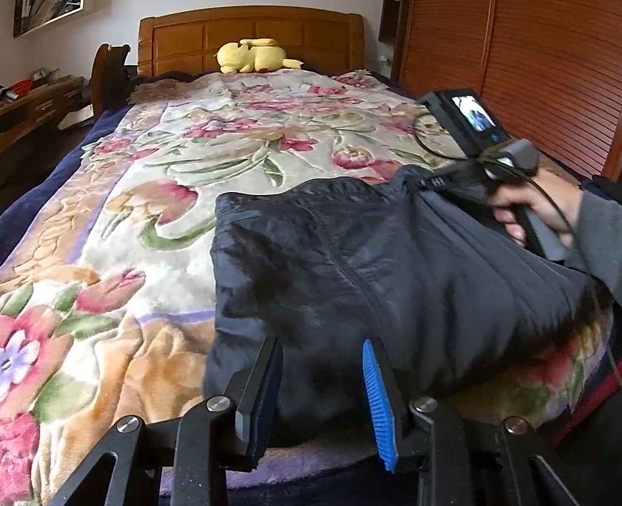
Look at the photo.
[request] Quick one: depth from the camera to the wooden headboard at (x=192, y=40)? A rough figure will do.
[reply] Close to 139 centimetres.
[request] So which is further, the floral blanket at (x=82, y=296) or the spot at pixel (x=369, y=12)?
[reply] Probably the spot at pixel (x=369, y=12).
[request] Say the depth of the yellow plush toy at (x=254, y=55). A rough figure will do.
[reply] 138 centimetres or so.
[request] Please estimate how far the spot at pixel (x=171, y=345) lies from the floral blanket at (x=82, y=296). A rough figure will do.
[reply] roughly 15 centimetres
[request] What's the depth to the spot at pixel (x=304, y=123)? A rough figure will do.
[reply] Close to 80 centimetres.
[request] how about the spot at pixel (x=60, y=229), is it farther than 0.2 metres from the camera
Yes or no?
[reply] yes
